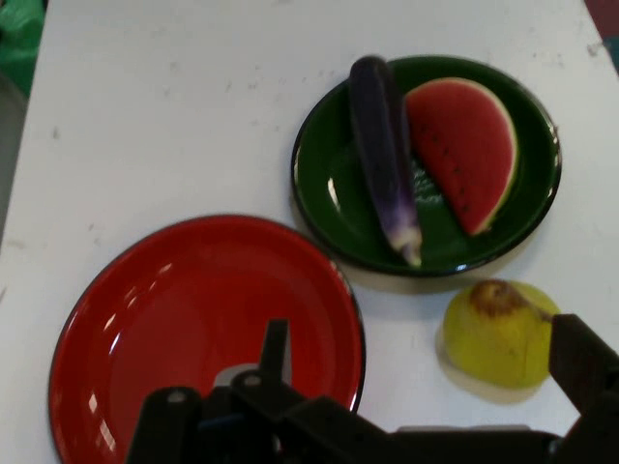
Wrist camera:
**Out of the red plate at [192, 318] and the pear at [498, 333], which one is the farther away?**
The red plate.

**depth of the eggplant at [382, 145]
Report lengths in cm.**
49.3 cm.

**From the camera, how far is the green plate at [333, 184]? Report lengths in cm.**
53.1 cm.

**Need to know how much deeper the spot at [65, 289] is than the spot at [440, 312]. Report lengths in cm.**
7.1 cm.

